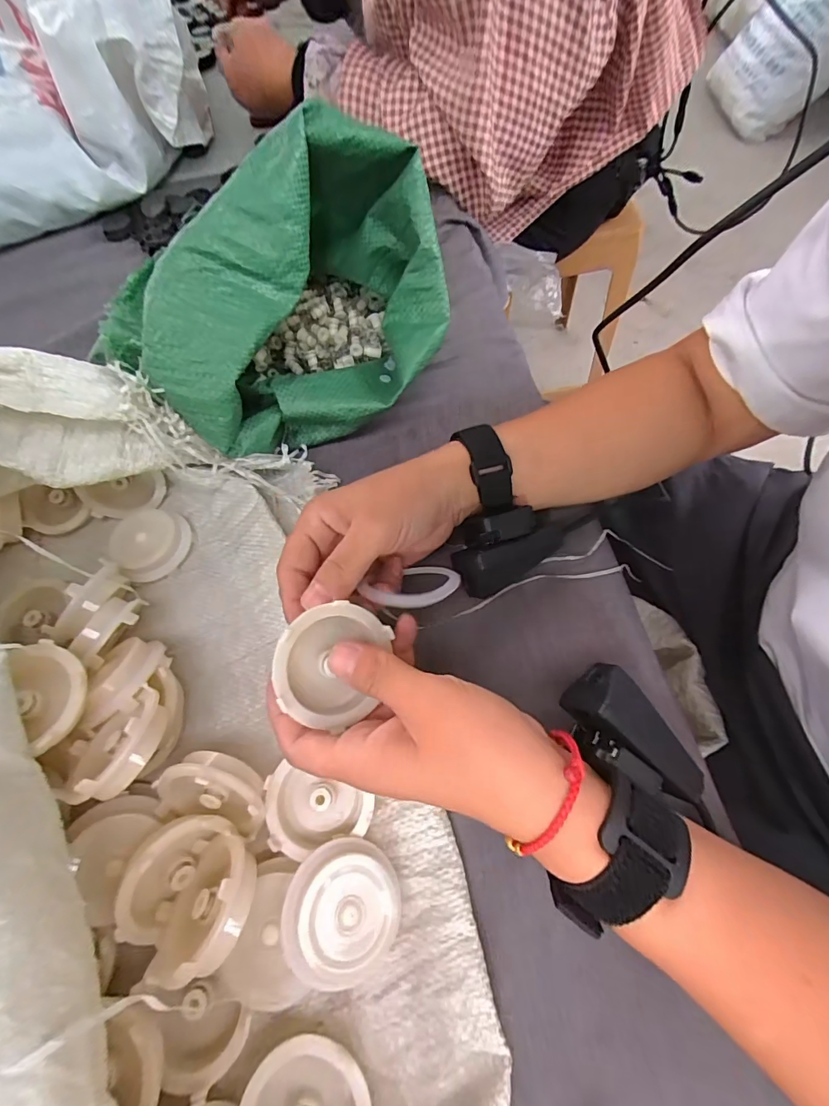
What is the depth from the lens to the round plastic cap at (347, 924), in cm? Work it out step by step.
Opposite edges: (340, 838), (340, 991)
True size parallel to the image plane ≈ 7.4 cm
Apparent size = 991 - 838 = 153 px
Focal length ≈ 440 px
Distance from the camera = focal length × true size / apparent size = 440 × 7.4 / 153 = 21.3 cm
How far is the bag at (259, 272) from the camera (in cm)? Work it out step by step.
Opposite edges: (415, 146), (168, 405)
True size parallel to the image plane ≈ 26.4 cm
Apparent size = √((415 - 168)² + (405 - 146)²) = 358 px
Distance from the camera = focal length × true size / apparent size = 440 × 26.4 / 358 = 32.4 cm
